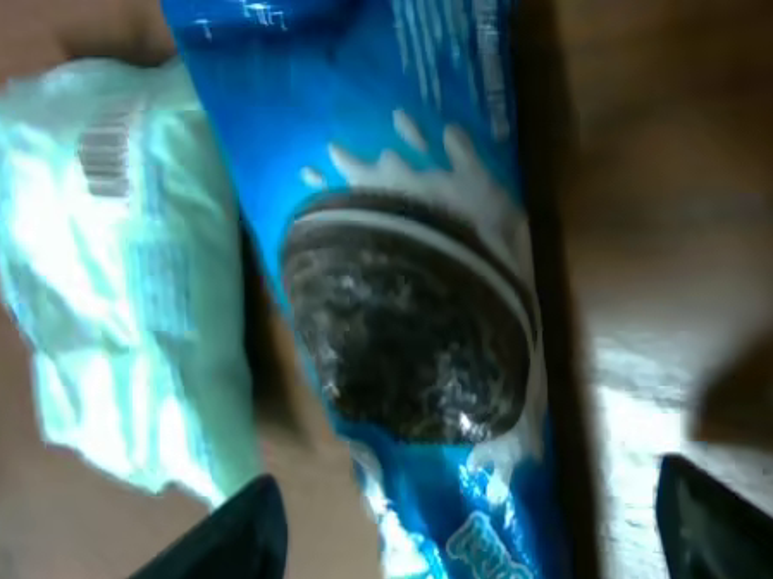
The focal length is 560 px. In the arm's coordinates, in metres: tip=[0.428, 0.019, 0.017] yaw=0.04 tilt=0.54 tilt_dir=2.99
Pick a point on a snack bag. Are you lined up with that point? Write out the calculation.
Snack bag: pixel (109, 192)
Going straight down, the gripper lands at: (455, 510)
Offset right in the picture ≈ -0.097 m
Offset up in the picture ≈ 0.047 m
Picture right, in the arm's axes = (cos(yaw), sin(yaw)) = (cos(0.04), sin(0.04)) = (0.999, 0.040)
Picture up, in the arm's axes = (-sin(yaw), cos(yaw)) = (-0.040, 0.999)
Move = offset right * picture right + offset up * picture up = -0.097 * (0.999, 0.040) + 0.047 * (-0.040, 0.999) = (-0.099, 0.043) m
New position = tip + move = (0.428, 0.019) + (-0.099, 0.043) = (0.329, 0.062) m
Distance to move = sqrt((-0.099)^2 + 0.043^2) = 0.108 m
Lined up (within 0.02 m)? 0.108 >= 0.02, so no
